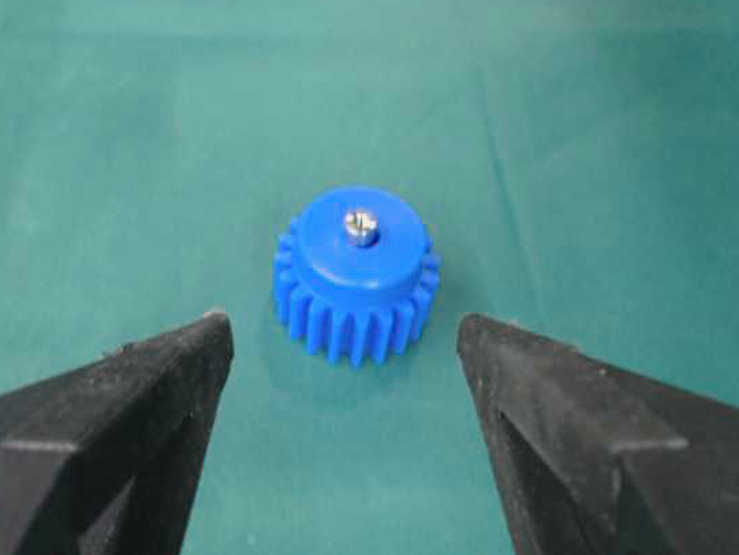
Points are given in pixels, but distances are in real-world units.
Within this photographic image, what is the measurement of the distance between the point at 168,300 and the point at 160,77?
13.9 centimetres

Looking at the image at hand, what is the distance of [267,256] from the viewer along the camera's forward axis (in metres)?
0.38

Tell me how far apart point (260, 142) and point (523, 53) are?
0.16 m

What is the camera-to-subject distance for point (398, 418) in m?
0.34

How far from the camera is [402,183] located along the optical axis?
1.363 feet

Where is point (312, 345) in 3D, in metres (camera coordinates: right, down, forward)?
(-0.022, 0.026, 0.347)

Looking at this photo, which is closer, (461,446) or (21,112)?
(461,446)

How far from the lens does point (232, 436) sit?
1.073ft

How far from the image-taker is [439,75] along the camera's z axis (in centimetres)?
46.5

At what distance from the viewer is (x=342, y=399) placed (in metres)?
0.34

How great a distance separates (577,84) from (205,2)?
20.4cm

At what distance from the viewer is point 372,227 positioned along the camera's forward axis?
33.2 centimetres

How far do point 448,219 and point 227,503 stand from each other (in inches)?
6.52

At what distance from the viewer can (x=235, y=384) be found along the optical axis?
13.41 inches

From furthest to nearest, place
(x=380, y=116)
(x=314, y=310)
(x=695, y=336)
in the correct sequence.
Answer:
1. (x=380, y=116)
2. (x=695, y=336)
3. (x=314, y=310)

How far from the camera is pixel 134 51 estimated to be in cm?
45.5

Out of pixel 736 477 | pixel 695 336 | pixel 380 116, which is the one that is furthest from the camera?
pixel 380 116

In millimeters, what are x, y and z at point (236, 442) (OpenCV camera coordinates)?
(-49, 61, 326)

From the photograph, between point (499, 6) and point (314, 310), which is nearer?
point (314, 310)

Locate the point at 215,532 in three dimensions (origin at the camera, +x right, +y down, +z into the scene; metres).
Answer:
(-0.053, 0.088, 0.304)

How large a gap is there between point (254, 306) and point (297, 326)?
0.03m

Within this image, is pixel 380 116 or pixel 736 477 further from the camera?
pixel 380 116

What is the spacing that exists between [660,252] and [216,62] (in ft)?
0.78
